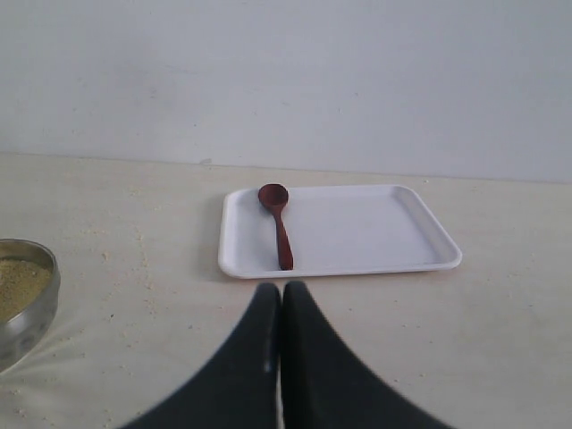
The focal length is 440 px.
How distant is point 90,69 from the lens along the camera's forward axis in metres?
0.668

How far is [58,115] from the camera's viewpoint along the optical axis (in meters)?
0.714

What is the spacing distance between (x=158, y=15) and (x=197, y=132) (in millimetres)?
174

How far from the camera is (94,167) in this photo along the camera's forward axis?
70.9cm

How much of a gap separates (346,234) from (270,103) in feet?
0.797

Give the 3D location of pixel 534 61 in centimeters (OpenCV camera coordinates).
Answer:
(32.6, -17.6, 58.1)

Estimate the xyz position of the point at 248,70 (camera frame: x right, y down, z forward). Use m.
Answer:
(-0.052, -0.182, 0.636)

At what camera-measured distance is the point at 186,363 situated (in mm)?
363

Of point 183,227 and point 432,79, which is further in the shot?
point 432,79

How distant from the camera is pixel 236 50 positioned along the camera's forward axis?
24.61 inches

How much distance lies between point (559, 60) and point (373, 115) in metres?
0.244

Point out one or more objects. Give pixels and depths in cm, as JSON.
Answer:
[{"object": "spoon", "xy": [279, 224], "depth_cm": 52.9}, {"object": "tray", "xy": [357, 232], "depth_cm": 53.4}]

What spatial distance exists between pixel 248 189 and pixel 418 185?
0.250 m

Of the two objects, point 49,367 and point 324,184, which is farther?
point 324,184

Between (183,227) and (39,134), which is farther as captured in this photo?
(39,134)

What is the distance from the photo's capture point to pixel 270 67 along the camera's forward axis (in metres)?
0.631

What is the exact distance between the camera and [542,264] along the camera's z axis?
48.3 cm

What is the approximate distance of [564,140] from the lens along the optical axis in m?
0.627
